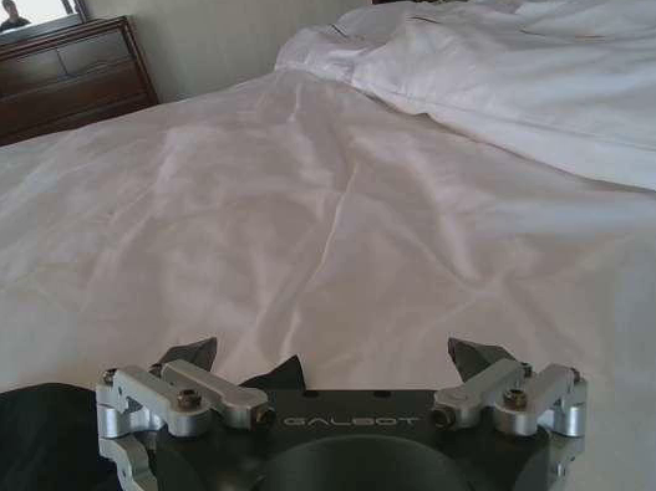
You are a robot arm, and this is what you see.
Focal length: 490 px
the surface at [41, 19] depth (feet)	9.1
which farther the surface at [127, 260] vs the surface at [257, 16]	surface at [257, 16]
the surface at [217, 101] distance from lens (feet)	4.0
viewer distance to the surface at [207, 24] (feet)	10.1
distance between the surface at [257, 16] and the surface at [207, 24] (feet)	1.1
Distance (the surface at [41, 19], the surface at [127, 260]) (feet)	9.9
